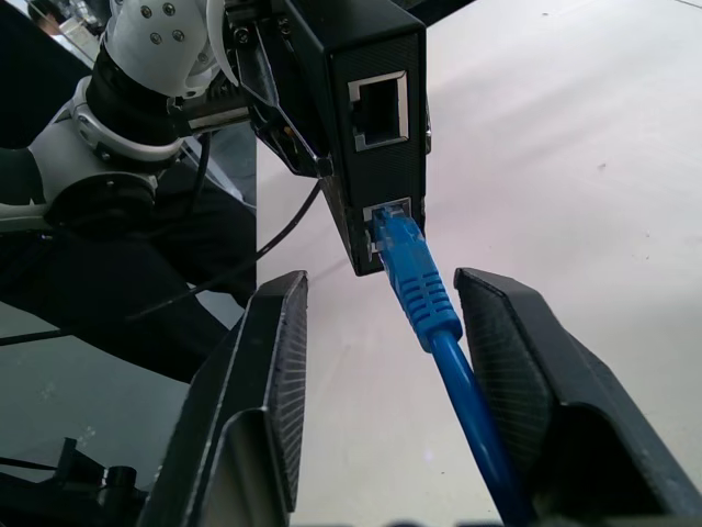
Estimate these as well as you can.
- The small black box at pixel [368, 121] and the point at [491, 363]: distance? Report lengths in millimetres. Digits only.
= 59
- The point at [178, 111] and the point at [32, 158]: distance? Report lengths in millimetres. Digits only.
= 143
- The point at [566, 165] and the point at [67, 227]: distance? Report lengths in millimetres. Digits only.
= 304
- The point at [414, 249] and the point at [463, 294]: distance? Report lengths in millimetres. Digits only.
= 16
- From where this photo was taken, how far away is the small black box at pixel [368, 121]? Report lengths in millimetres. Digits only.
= 98
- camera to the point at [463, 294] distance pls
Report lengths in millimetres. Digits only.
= 96
